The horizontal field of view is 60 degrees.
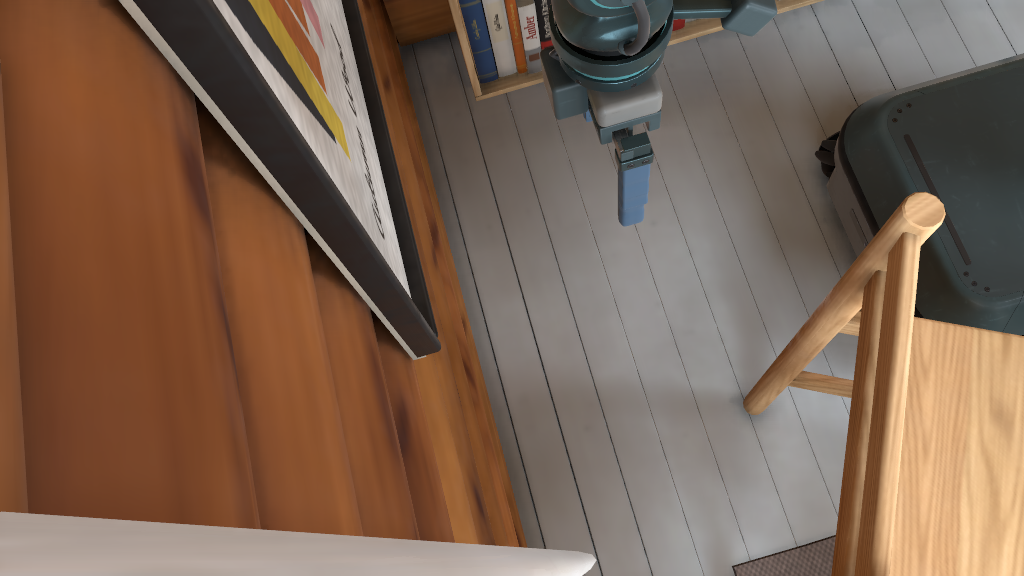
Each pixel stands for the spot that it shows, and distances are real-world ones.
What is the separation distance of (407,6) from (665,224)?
0.69 metres

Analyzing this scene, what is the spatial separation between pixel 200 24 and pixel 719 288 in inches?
57.28

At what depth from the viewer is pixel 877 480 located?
2.561 ft

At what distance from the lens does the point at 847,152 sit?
5.131ft

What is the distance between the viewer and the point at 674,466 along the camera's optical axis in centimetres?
160.8

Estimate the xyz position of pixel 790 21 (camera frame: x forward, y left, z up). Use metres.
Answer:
(1.891, -0.588, 0.563)

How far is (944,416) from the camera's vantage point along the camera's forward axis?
1.05m

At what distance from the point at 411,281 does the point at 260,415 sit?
0.42 metres

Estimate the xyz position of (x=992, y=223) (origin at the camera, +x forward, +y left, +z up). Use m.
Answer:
(1.426, -0.765, 0.103)

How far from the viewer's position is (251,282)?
44.3 cm

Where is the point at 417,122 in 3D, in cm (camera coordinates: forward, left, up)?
(181.2, 19.1, 33.5)

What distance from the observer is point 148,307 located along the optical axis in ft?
0.98

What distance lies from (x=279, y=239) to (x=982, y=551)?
0.89 meters

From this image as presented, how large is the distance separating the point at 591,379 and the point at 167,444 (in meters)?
1.43

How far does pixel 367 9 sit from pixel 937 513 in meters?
1.12

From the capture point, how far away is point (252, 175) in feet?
1.58

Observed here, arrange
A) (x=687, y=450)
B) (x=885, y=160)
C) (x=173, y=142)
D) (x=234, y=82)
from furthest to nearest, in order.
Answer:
(x=687, y=450), (x=885, y=160), (x=234, y=82), (x=173, y=142)

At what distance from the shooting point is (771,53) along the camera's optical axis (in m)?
1.87

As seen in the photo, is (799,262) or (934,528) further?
(799,262)

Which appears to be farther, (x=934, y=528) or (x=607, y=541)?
(x=607, y=541)

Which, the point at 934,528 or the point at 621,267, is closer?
the point at 934,528

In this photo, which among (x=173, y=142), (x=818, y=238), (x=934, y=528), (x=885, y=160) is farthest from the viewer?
(x=818, y=238)

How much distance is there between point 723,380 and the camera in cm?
165.0
